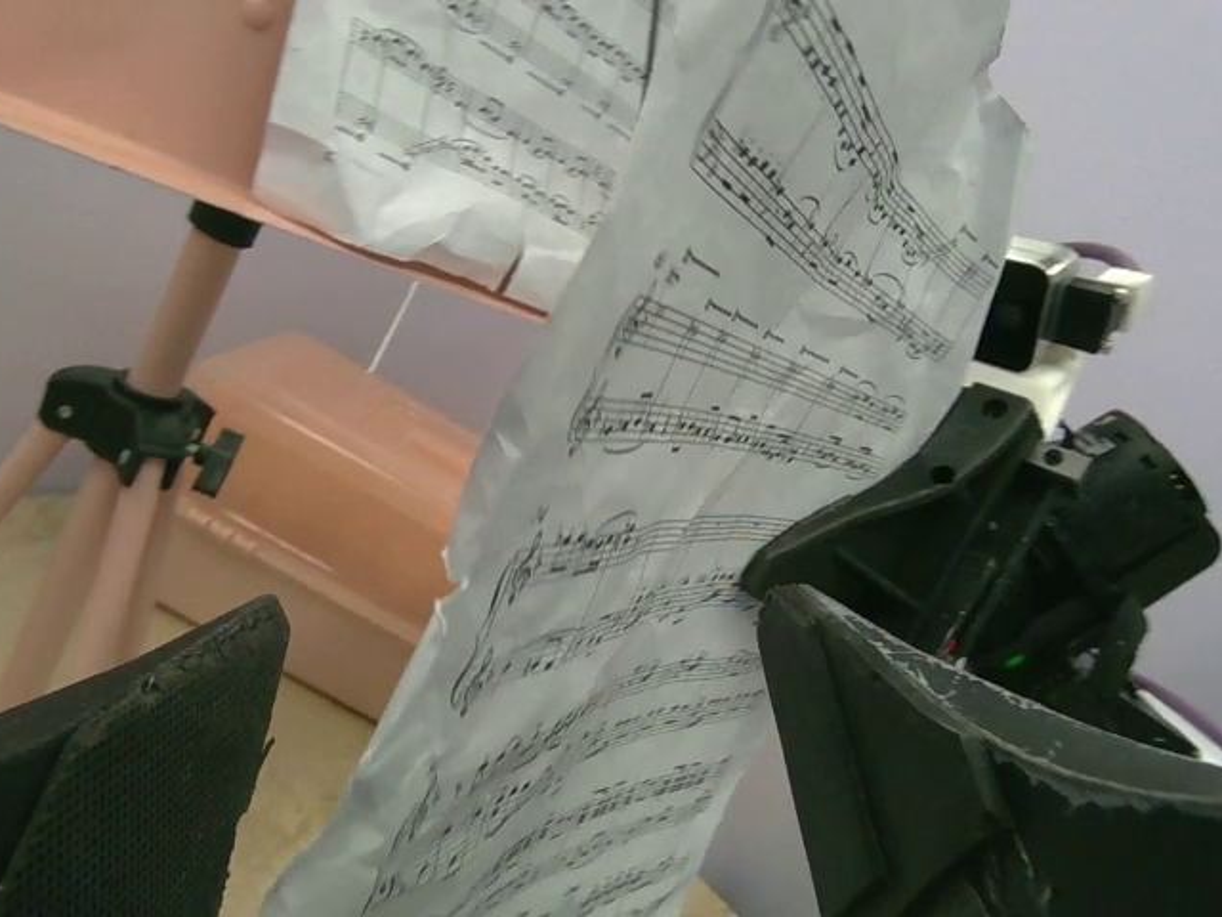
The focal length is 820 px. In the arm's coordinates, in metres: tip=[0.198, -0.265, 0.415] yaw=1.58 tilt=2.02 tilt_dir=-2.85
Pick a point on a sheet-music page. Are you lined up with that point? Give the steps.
Sheet-music page: pixel (743, 373)
Where the gripper would land, going straight down: (536, 605)
Gap right in the image ≈ 0.018 m
Gap up in the image ≈ 0.033 m
Image right, in the arm's axes = (cos(yaw), sin(yaw)) = (cos(1.58), sin(1.58)) = (-0.009, 1.000)
Image up, in the arm's axes = (-sin(yaw), cos(yaw)) = (-1.000, -0.009)
Move = gap right · image right + gap up · image up = 0.018 · (-0.009, 1.000) + 0.033 · (-1.000, -0.009) = (-0.033, 0.018) m
Goal = tip + move = (0.198, -0.265) + (-0.033, 0.018) = (0.165, -0.247) m
Distance to move = √((-0.033)² + 0.018²) = 0.038 m
Lined up (within 0.02 m)? 0.038 ≥ 0.02, so no
